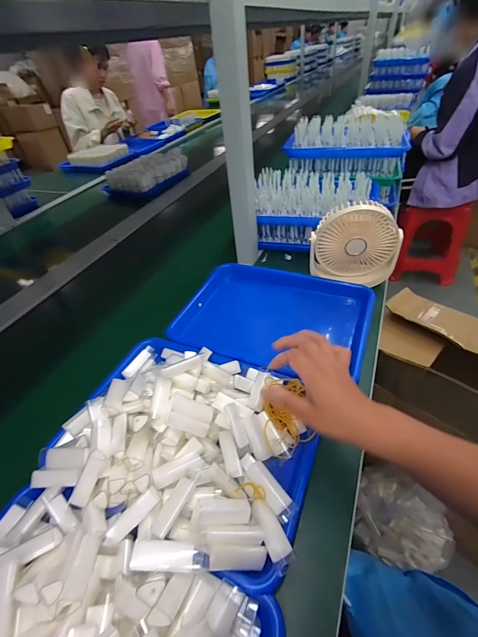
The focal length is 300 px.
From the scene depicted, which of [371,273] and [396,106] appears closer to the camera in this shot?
[371,273]

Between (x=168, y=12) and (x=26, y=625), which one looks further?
(x=168, y=12)

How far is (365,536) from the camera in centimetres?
75.8

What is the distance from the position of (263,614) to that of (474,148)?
1.572m

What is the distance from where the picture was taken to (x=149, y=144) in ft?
5.412

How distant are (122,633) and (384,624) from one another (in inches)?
10.35

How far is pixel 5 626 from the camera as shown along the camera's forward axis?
0.775 ft

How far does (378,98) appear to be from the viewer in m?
1.620

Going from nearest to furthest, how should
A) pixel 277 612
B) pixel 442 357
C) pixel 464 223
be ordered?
pixel 277 612 → pixel 442 357 → pixel 464 223

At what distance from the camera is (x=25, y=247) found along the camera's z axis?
3.703ft

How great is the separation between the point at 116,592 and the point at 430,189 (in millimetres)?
1638

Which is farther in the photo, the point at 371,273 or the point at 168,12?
the point at 168,12

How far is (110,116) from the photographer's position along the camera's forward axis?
5.763 feet

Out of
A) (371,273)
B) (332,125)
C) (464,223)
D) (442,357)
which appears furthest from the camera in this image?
(464,223)

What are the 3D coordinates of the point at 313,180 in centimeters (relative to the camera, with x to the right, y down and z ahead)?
(18.4, -34.2, 74.0)

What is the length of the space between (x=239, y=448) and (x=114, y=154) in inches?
60.13

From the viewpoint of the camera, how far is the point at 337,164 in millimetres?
824

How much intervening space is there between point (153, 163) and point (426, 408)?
120.6 cm

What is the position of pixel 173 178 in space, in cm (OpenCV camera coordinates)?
(-26.6, -57.0, 121.0)

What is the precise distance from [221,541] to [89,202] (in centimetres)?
126.5

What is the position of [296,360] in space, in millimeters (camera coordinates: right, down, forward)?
(64, 47, 333)

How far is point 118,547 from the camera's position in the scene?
0.949ft

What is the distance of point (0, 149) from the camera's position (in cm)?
102.3
